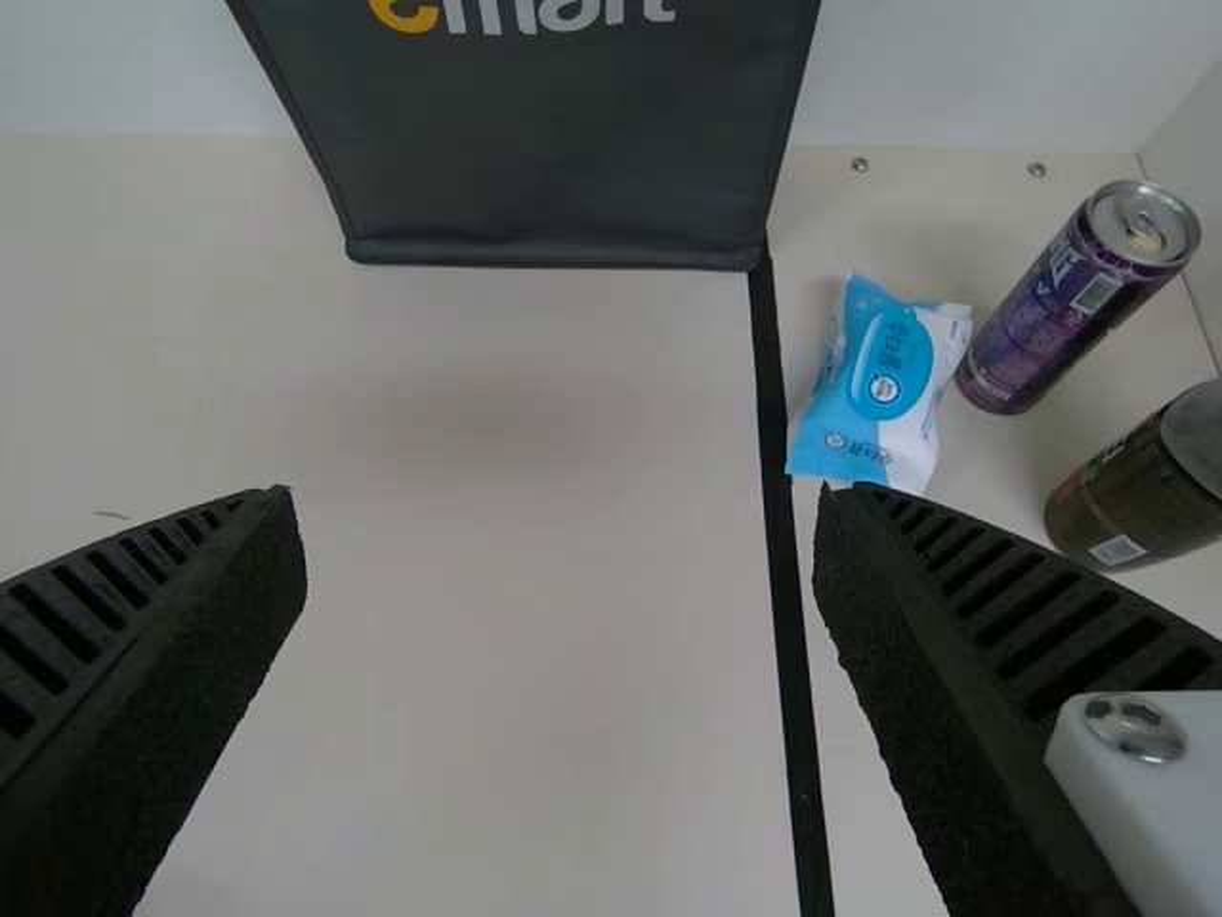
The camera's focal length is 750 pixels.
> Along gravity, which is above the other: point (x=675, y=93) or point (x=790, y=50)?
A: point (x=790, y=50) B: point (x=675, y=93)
A
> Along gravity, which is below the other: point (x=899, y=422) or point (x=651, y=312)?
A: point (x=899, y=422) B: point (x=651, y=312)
B
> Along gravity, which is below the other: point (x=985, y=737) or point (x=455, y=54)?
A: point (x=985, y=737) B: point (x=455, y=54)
B
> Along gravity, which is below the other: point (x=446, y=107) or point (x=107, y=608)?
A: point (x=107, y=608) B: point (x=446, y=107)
B
